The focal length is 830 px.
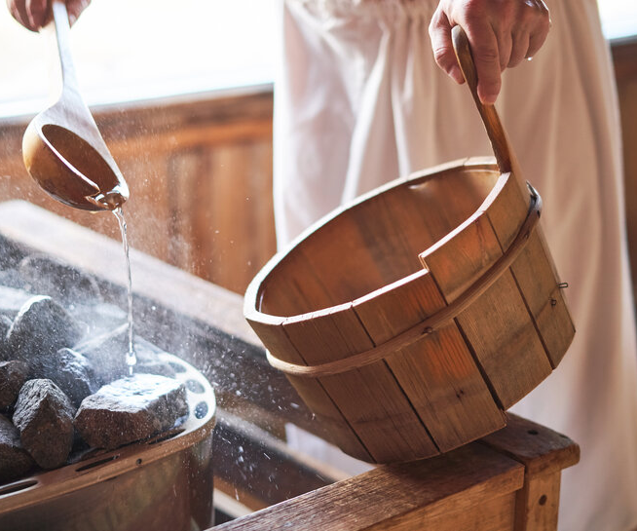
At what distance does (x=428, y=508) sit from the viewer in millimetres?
731

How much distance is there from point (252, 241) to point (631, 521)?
107cm

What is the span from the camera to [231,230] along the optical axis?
1833 mm

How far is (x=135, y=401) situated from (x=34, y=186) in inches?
17.7

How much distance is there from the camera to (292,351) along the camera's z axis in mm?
720

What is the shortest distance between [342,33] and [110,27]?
1.05 meters

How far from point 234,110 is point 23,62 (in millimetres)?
537

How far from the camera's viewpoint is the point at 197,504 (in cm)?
82

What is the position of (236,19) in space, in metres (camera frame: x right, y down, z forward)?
(-0.24, -0.71, 2.41)

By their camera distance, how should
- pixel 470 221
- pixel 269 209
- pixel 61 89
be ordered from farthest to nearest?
1. pixel 269 209
2. pixel 61 89
3. pixel 470 221

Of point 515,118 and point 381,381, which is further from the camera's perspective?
point 515,118

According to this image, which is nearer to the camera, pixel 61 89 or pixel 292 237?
pixel 61 89

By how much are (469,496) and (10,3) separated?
33.1 inches

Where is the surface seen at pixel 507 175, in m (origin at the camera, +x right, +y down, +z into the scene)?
(0.16, -0.08, 0.72)

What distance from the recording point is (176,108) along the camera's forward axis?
2064 millimetres

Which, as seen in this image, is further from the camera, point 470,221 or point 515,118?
point 515,118

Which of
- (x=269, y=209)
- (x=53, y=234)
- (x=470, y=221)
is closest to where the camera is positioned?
(x=470, y=221)

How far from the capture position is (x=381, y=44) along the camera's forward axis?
4.11 ft

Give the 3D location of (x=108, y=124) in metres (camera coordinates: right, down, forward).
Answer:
(-0.29, -0.20, 1.15)

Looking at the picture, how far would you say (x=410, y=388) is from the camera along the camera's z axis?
0.70m

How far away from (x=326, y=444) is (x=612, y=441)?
0.49 meters

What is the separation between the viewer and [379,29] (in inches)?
49.5

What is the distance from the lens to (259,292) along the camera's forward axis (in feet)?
2.62
